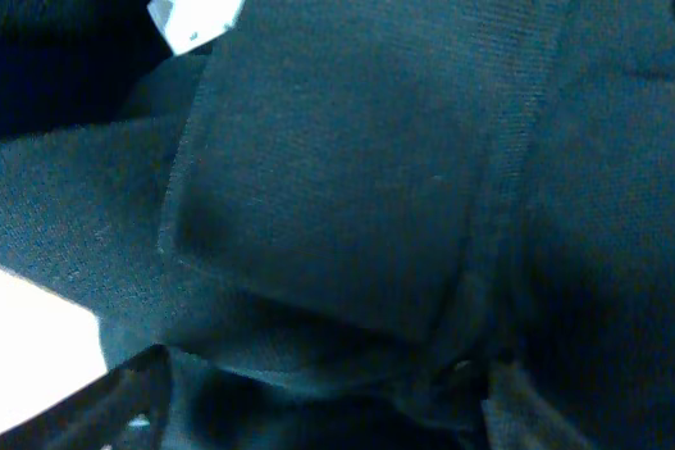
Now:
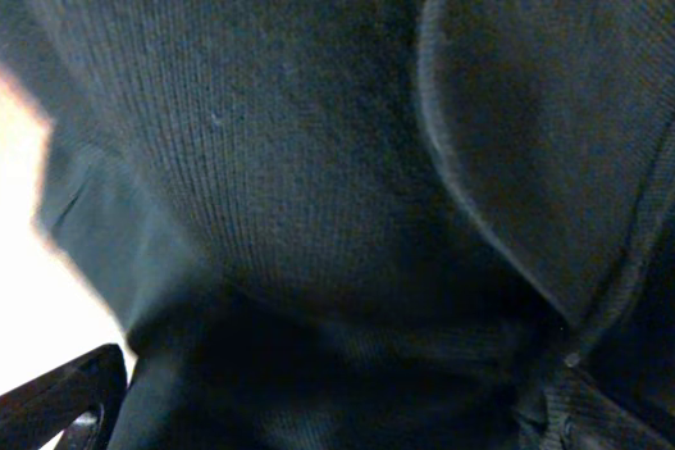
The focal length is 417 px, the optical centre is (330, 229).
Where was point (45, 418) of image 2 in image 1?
on the gripper
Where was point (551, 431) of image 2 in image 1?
on the gripper
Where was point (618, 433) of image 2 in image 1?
on the gripper
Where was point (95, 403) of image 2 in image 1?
on the gripper
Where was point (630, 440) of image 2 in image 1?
on the gripper
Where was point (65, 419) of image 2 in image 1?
on the gripper
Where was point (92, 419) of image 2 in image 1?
on the gripper
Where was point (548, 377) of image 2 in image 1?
on the gripper
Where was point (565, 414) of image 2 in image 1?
on the gripper
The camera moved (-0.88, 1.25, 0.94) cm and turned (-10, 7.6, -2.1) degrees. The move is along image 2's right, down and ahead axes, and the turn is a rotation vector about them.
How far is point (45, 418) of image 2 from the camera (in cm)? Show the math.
Same point in image 1: it moves with the camera, so can't triangulate
Estimated depth: about 6.8 cm
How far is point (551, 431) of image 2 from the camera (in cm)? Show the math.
Same point in image 1: it moves with the camera, so can't triangulate
Estimated depth: about 8.6 cm
